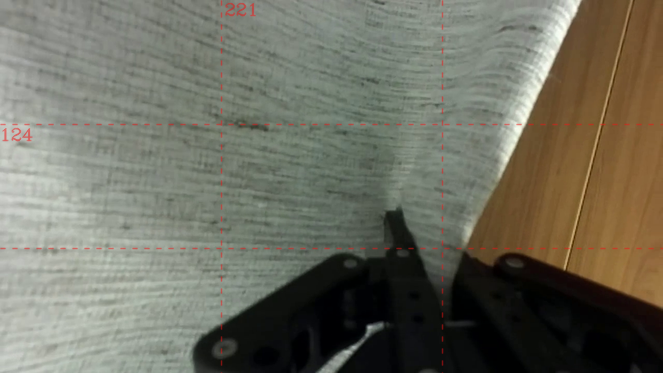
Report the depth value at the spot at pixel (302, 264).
17.3 cm.
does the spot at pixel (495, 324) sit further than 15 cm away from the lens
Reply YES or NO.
NO.
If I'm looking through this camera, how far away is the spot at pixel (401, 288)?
10.1 cm.
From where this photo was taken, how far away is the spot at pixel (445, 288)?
11.5 cm.
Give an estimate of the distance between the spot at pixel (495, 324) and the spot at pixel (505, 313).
0.5 cm.
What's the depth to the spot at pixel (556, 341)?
7.9 cm.
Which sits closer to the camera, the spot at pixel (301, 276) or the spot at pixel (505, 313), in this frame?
The spot at pixel (505, 313).
